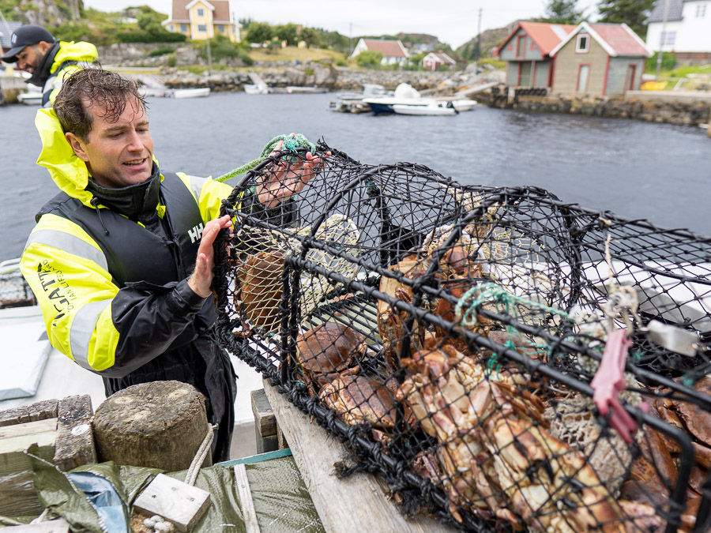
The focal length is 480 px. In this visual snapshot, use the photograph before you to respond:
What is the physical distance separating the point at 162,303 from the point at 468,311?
4.27 feet

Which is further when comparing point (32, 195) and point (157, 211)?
point (32, 195)

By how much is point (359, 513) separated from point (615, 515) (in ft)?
2.27

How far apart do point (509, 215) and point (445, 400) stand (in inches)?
33.4

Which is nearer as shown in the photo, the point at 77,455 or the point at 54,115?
the point at 77,455

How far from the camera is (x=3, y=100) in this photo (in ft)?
118

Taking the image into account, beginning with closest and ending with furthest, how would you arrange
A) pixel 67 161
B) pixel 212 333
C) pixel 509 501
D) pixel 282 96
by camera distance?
pixel 509 501 → pixel 67 161 → pixel 212 333 → pixel 282 96

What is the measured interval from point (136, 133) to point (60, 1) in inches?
3102

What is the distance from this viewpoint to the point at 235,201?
6.77 ft

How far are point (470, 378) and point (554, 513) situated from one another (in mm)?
360

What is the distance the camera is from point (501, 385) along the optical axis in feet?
4.00

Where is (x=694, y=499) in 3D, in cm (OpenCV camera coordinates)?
(81, 56, 115)

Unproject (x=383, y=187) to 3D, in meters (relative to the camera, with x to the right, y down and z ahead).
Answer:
(0.12, -0.35, 2.10)

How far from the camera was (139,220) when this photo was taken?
2.36m

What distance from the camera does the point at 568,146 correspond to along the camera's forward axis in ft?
74.5

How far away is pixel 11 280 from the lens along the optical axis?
17.9 feet

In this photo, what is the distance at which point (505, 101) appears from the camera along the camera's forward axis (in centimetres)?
3816

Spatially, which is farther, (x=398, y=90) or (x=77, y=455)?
(x=398, y=90)

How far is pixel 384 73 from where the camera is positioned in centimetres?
6316

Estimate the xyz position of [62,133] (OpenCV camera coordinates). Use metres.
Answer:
(-1.29, -0.59, 2.11)

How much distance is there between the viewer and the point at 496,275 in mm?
1745

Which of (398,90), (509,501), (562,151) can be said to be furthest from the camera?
(398,90)

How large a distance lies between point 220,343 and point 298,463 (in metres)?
0.76
